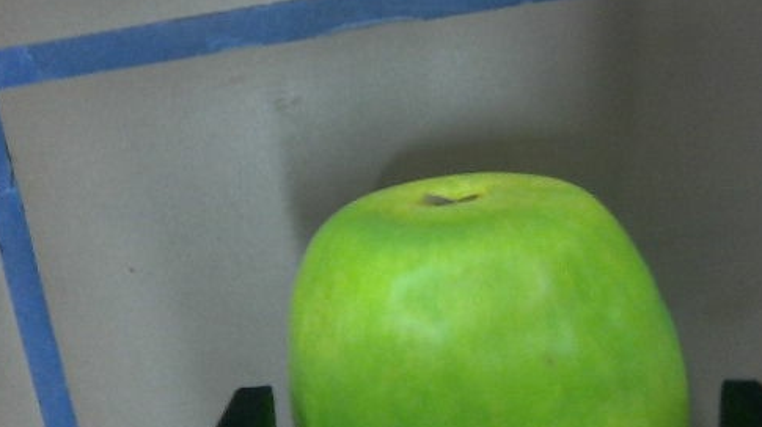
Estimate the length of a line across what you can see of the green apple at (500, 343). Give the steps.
True span ≈ 8.2 cm
Endpoints: (289, 343), (677, 343)
Span in the image = 677 − 289 = 388 px
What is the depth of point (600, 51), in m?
0.178
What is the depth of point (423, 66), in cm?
18.1
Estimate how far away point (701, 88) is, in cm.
17.7
